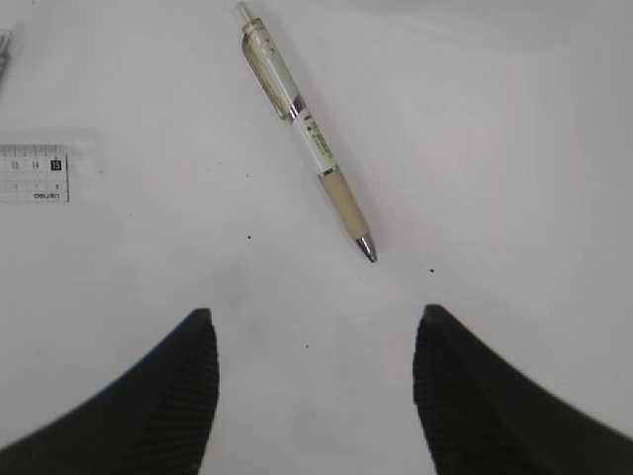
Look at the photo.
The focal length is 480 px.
Check whether the cream-barrelled pen @ (x=308, y=142) sits less than 300 mm away from the jaw tips.

yes

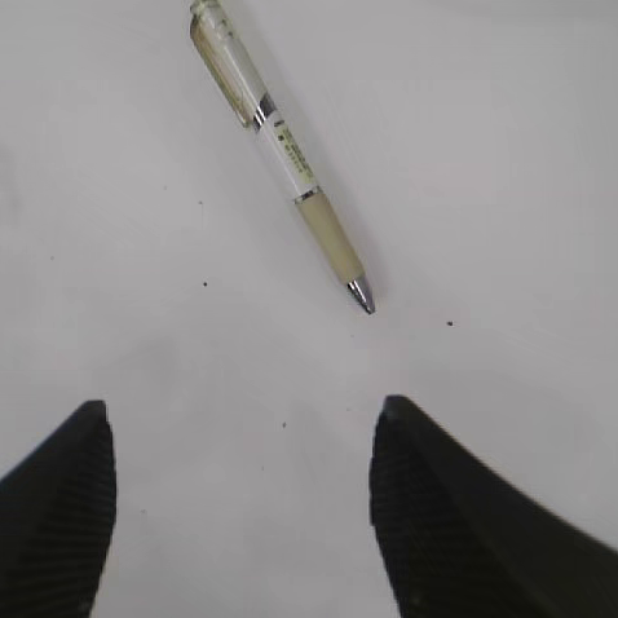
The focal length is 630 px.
Check whether the cream pen @ (x=281, y=153) sits less than 100 mm away from the jaw tips.

no

